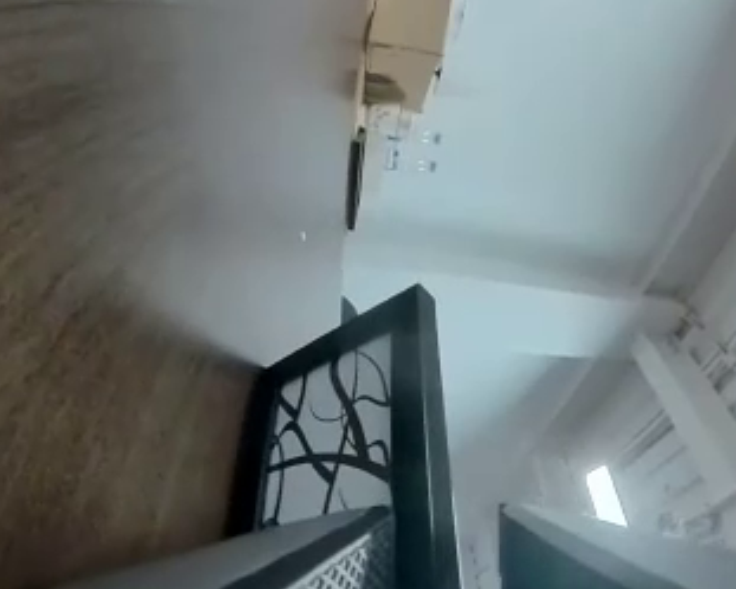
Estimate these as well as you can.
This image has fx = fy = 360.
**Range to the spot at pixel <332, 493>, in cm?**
13

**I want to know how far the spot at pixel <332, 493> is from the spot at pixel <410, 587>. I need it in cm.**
5

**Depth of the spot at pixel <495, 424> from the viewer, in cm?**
268

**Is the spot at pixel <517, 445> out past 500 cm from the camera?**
No.

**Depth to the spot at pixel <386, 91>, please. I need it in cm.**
68

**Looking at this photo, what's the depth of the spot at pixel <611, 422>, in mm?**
2217

